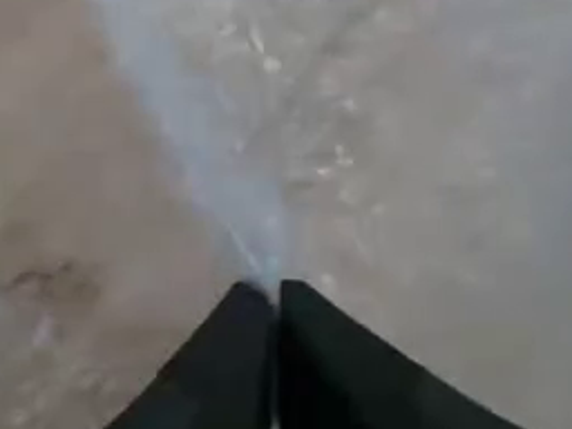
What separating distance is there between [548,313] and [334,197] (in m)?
0.051

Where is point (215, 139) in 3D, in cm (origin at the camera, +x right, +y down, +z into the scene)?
(-1.3, -1.4, 13.4)

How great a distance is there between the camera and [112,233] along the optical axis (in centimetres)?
12.5

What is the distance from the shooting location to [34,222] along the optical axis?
0.121m

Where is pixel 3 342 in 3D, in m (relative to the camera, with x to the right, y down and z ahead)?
(-0.047, 0.021, 0.117)

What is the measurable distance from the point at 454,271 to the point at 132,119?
69 millimetres

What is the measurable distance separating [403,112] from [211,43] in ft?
0.137

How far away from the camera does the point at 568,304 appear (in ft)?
0.507

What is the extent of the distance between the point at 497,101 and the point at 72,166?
3.51 inches

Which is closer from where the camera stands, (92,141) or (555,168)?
(92,141)

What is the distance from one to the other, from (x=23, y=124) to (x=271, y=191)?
0.047 meters

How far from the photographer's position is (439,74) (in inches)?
6.07

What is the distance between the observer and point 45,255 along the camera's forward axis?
0.397 ft

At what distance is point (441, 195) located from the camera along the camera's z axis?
150mm

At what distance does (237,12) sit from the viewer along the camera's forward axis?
14.1 centimetres

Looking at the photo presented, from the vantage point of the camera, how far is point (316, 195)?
140 millimetres

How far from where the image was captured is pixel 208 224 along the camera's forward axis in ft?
0.431

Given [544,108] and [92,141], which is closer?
[92,141]

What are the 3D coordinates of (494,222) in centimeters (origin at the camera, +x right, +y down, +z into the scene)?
(4.2, 0.1, 15.3)

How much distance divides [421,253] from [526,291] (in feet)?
0.078
